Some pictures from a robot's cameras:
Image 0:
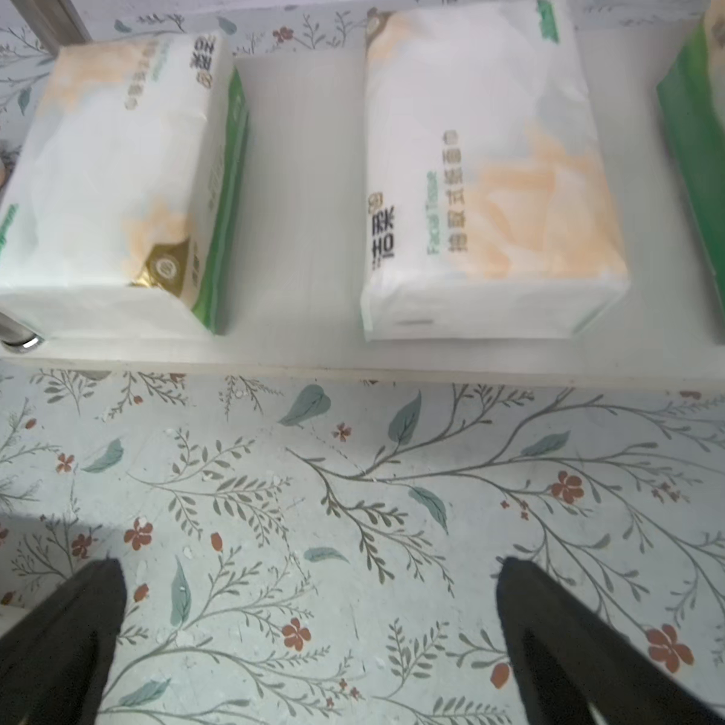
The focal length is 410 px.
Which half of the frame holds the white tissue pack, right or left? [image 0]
right
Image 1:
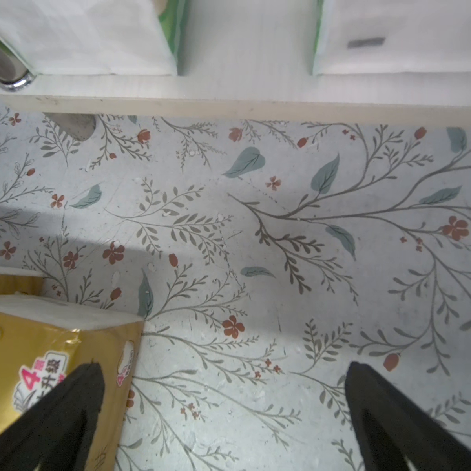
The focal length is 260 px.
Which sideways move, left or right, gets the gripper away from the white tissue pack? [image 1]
right
